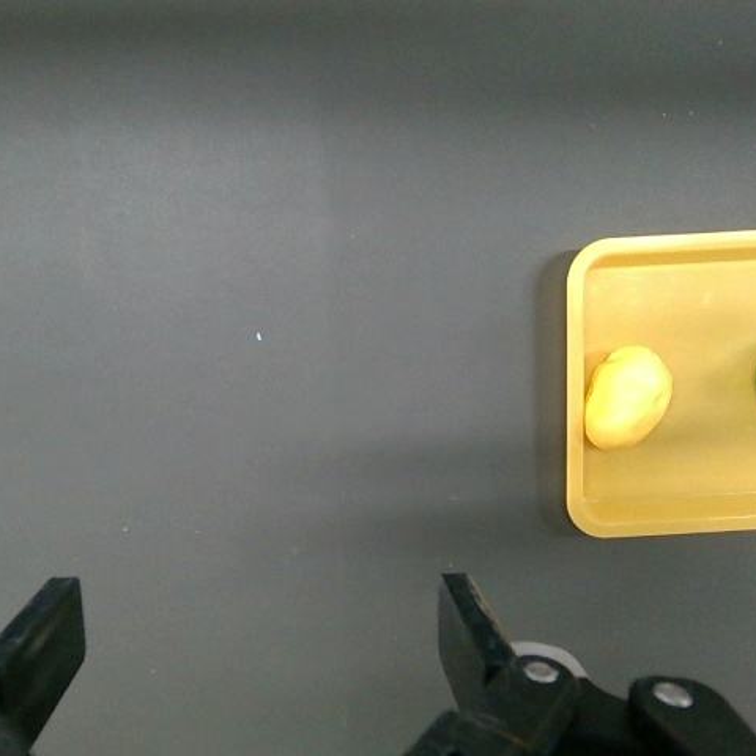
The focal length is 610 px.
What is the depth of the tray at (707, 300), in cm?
54.0
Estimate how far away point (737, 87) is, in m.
0.524
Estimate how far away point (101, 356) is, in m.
0.553
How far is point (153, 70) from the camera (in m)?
0.523
